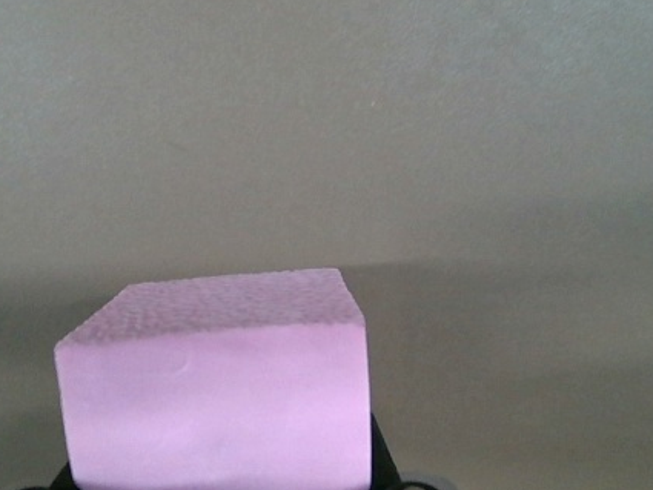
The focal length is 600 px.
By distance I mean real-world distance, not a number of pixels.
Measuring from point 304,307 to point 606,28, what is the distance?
0.151 m

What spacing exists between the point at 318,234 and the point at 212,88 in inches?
2.51

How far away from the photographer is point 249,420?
112 mm

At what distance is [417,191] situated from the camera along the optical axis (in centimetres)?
21.2

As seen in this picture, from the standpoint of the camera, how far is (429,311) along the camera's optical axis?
219 millimetres

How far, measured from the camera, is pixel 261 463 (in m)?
0.114

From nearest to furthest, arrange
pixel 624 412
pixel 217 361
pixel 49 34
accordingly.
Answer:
pixel 217 361 < pixel 49 34 < pixel 624 412

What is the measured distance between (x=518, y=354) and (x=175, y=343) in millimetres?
149

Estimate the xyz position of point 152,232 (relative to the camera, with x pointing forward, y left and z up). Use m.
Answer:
(0.211, 0.063, 0.004)

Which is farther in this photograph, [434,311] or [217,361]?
[434,311]

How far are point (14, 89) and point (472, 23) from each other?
163 millimetres

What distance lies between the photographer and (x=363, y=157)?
21.0 centimetres

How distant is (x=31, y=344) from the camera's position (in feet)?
0.708

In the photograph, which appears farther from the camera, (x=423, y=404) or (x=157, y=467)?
(x=423, y=404)

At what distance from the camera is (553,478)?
229mm

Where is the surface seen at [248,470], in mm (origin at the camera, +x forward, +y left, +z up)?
(114, 15, -43)

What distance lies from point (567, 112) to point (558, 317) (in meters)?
0.072

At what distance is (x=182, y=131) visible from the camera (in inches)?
8.12

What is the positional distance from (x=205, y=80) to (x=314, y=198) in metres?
0.057

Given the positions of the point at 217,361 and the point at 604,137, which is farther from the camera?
the point at 604,137

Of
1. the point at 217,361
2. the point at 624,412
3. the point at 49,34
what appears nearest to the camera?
the point at 217,361

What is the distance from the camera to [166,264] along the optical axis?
213mm

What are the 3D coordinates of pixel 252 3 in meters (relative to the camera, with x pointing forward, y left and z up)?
(0.201, 0.026, 0.084)
